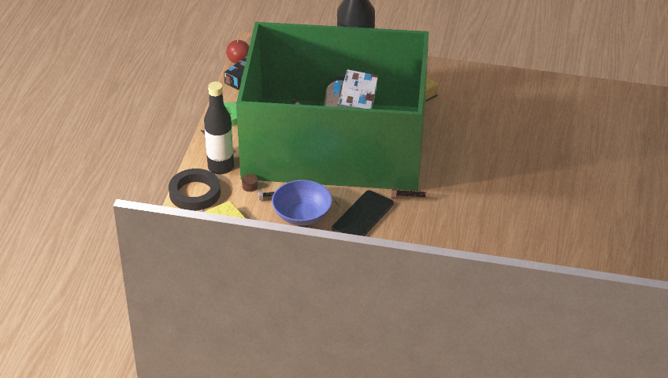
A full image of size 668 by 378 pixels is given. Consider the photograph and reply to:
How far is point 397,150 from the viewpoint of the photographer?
322.1cm

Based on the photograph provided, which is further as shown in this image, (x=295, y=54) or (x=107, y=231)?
(x=107, y=231)

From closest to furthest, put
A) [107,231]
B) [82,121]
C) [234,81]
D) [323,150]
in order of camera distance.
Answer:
[323,150]
[234,81]
[107,231]
[82,121]

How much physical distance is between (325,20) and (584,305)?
2207 millimetres

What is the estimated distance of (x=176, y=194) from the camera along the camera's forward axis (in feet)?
10.671

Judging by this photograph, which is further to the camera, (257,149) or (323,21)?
(323,21)

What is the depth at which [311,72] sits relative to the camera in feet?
11.373

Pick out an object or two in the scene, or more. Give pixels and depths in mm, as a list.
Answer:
- bottle [218,132]: 3254 mm
- phone [363,214]: 3226 mm

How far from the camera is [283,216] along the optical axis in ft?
10.406

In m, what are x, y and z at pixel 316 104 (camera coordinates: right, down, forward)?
(-0.042, -0.202, 3.516)

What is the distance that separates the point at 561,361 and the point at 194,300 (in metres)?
0.764

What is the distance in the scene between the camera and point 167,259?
301.6cm

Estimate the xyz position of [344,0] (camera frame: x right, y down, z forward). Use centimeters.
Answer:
(2.4, -43.2, 337.9)

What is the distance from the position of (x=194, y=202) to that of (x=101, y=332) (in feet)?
2.474

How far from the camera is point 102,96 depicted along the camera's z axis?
4.555 metres

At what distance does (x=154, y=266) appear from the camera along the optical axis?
9.968ft

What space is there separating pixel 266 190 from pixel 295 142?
0.453 ft

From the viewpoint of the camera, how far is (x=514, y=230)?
10.499ft
